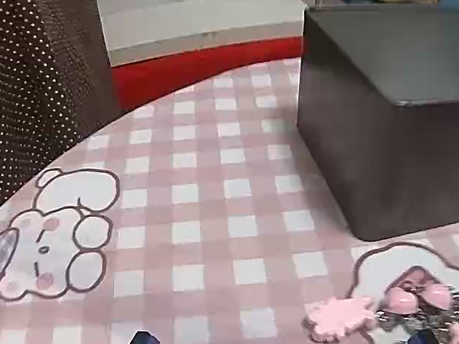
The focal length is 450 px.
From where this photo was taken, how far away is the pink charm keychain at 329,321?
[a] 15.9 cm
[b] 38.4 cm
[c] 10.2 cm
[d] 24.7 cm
a

